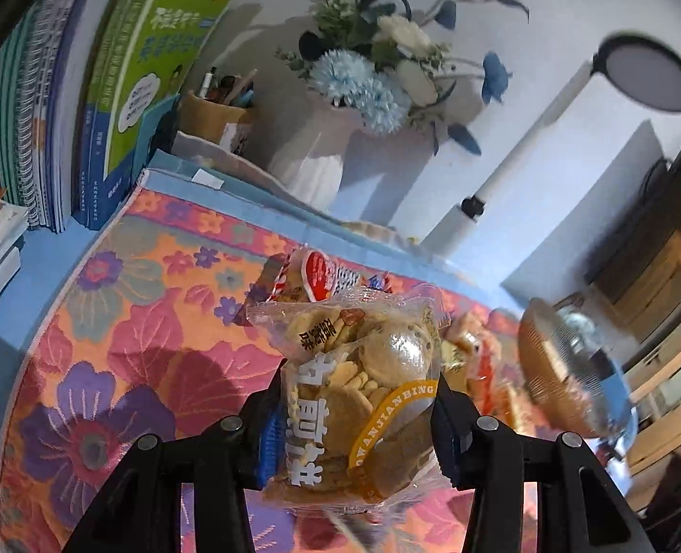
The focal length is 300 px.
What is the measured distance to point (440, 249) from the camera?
0.418 meters

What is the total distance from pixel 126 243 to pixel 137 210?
0.047 metres

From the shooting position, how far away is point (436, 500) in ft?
0.603

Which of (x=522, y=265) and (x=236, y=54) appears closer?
(x=236, y=54)

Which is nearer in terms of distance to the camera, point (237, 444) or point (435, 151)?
point (237, 444)

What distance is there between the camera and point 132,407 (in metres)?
0.138

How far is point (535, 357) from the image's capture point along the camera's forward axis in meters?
0.323

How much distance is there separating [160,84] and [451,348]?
1.374 feet

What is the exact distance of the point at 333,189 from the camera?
1.103 feet

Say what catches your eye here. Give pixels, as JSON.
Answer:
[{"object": "clear cookie bag", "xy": [359, 392]}]

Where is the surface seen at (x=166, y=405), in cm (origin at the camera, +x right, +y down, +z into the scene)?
(-11.3, 8.0, 15.2)

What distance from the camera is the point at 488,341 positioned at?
1.050ft

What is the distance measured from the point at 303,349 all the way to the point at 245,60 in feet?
1.171

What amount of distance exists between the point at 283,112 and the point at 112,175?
20.4 cm

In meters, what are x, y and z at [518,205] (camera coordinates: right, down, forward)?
(0.317, -0.132, 0.450)

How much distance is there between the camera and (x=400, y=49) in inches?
8.64

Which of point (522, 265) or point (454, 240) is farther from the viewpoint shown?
point (522, 265)

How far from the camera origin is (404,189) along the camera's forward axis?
429 mm
